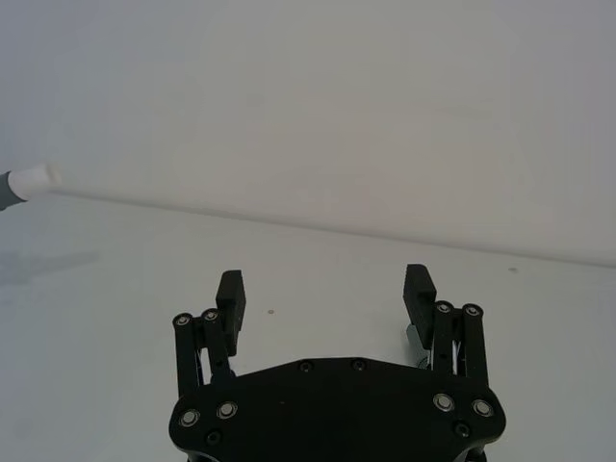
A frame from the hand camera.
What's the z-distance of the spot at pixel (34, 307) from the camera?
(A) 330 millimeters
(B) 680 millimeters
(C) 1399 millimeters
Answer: A
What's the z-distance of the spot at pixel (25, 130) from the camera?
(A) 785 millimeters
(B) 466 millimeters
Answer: B
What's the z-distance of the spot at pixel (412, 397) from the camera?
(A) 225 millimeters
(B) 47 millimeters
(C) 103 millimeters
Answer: C
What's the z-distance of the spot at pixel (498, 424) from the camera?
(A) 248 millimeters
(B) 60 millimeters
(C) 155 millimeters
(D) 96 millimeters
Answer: D
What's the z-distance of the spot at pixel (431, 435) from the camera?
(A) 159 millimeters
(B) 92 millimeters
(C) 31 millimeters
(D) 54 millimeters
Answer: B
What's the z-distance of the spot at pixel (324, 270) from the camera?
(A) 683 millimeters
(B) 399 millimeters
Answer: B
